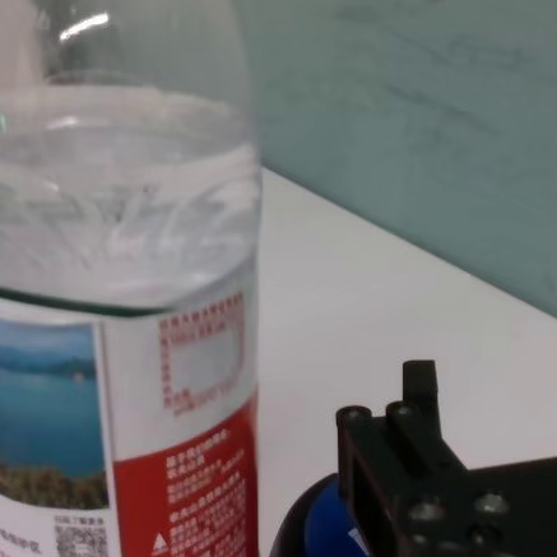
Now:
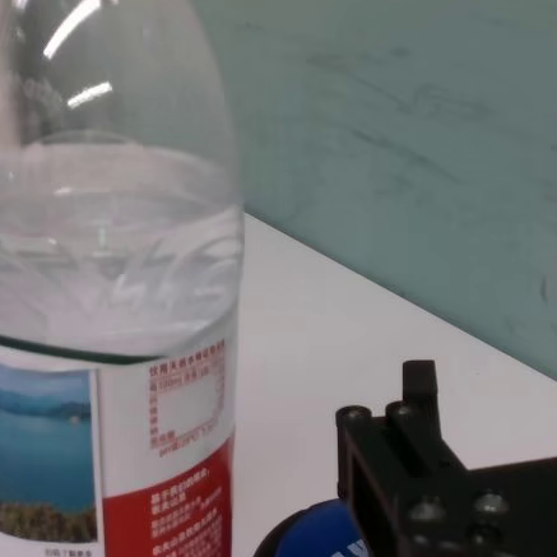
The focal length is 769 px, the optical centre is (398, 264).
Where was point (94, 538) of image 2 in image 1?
[106, 504]
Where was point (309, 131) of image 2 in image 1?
[339, 87]
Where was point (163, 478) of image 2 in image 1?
[179, 440]
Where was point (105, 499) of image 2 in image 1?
[115, 462]
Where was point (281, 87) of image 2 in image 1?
[310, 41]
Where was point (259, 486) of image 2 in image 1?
[290, 448]
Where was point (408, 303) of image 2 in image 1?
[443, 263]
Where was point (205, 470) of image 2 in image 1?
[225, 432]
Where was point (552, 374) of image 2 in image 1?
out of view
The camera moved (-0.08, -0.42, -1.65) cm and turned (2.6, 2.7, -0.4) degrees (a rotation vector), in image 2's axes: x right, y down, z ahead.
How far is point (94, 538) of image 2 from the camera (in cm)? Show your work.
In image 1: (106, 504)
Lens distortion: small
Corrected for the turn = (106, 504) rotated by (-2.6, -2.7, 0.4) degrees = (57, 546)
Parallax in x = 57 - 94 = -37 px
Pixels from centre = 57 - 398 = -341 px
Depth = (focal length * move right - pixels from centre * move ahead) / parallax = (769 * (-0.08) - (-341) * (-1.65)) / (-37) = (-61.52 - 562.65) / (-37) = -624.17 / (-37) = 16.9 cm
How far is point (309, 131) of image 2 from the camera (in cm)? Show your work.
In image 1: (339, 87)
Lens distortion: small
Corrected for the turn = (339, 87) rotated by (-2.6, -2.7, 0.4) degrees = (304, 122)
Parallax in y = 122 - 131 = -9 px, too small to triangulate
Depth ≈ 60.8 cm
